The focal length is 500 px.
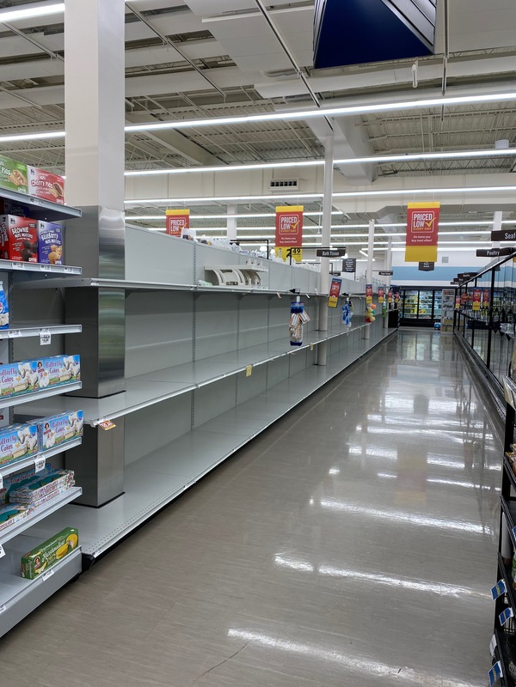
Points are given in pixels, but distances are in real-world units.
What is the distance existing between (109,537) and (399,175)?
16350 mm

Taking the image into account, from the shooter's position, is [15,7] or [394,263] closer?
[15,7]

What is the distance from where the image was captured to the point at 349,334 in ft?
54.5

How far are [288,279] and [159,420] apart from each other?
4618 millimetres

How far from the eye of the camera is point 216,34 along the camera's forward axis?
6562 mm

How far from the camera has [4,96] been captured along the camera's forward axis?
33.6 feet

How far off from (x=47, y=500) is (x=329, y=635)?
5.04 ft

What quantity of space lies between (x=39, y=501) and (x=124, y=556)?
838 millimetres

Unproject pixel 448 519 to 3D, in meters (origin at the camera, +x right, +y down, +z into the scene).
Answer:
(1.44, 1.33, 3.77)

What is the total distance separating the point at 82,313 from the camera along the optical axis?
323 centimetres

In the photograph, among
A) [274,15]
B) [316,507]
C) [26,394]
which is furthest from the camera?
[274,15]

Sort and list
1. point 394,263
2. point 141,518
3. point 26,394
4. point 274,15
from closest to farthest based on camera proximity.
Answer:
point 26,394 → point 141,518 → point 274,15 → point 394,263

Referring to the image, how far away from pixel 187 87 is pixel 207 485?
24.9 feet

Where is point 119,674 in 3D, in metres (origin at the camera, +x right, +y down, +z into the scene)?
(-0.58, 1.38, 2.07)

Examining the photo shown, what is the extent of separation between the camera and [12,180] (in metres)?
2.28

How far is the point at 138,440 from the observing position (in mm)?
4289

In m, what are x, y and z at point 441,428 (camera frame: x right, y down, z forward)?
(2.42, 1.13, 6.54)

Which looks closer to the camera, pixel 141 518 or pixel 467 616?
pixel 467 616

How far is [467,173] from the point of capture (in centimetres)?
1595

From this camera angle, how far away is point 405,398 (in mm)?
8414

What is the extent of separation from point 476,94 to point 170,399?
5.63 m

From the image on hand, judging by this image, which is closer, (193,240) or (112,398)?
(112,398)

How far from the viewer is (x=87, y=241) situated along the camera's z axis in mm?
3146
